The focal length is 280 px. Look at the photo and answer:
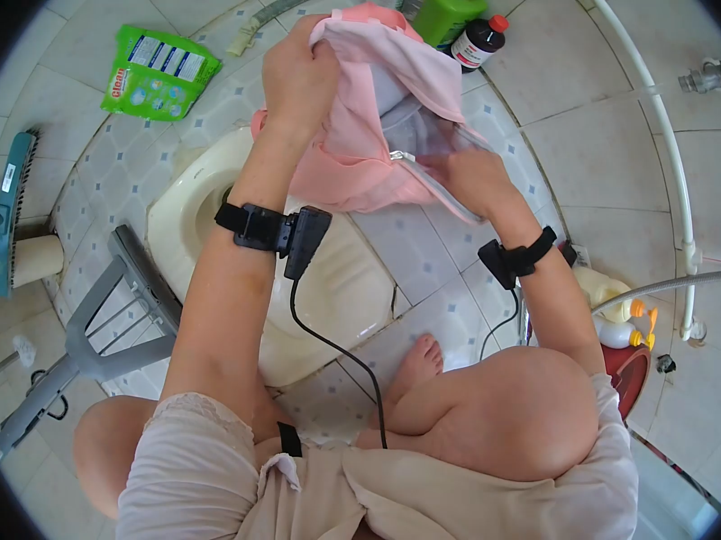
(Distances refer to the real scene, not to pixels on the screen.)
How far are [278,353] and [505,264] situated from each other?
0.442 metres

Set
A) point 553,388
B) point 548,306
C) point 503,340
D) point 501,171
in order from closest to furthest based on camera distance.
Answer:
1. point 553,388
2. point 548,306
3. point 501,171
4. point 503,340

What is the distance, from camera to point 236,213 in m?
0.218

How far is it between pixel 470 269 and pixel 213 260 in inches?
18.28

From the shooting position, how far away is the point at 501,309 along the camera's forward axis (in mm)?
546

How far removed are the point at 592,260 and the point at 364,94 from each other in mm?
616

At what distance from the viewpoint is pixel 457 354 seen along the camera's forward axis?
0.559 m

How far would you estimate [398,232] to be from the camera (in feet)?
1.623

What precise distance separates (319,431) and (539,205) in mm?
730

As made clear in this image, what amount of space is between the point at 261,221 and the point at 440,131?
0.377 meters

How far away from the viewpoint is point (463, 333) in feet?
1.815

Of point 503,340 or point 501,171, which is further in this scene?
point 503,340

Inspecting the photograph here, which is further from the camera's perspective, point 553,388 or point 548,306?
point 548,306

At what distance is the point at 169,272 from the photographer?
0.473 metres

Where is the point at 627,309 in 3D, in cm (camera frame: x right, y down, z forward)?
(54.3, 8.2, 36.1)

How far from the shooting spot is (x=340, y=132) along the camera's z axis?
288 mm

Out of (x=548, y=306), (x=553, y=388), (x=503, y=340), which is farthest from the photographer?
(x=503, y=340)

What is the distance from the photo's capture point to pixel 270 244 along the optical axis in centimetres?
23.4

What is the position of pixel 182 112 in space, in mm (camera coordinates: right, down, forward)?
(-345, -300, 386)

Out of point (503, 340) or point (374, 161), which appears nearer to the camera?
point (374, 161)

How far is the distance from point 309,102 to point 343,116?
0.072 meters

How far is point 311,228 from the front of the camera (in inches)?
9.80

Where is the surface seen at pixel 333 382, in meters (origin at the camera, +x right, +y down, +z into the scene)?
(-0.058, 0.233, 0.541)
